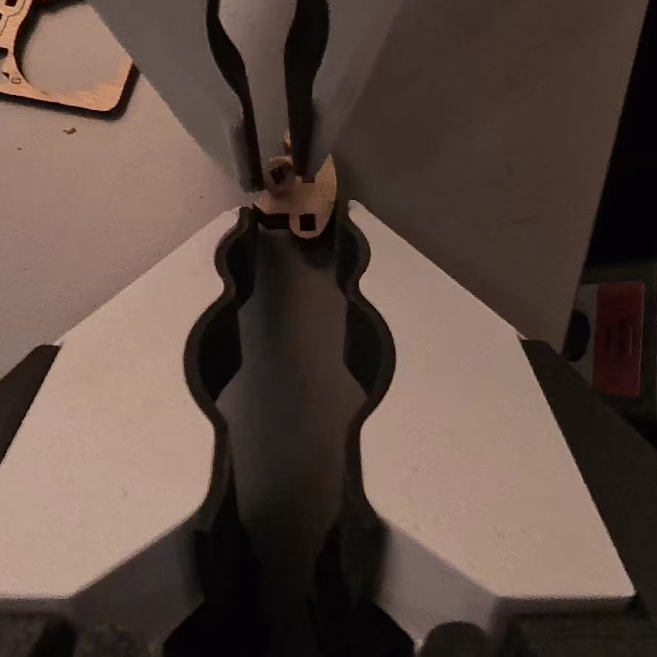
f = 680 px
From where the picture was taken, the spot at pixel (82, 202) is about 16 cm away.
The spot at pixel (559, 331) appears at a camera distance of 15 cm.
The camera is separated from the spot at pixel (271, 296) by 15 cm.
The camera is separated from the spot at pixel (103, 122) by 16 cm.
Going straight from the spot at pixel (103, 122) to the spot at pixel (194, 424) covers 11 cm.
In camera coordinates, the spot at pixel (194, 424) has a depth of 8 cm.
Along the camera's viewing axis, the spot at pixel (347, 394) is 15 cm out.
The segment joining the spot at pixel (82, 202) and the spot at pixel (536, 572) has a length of 13 cm.
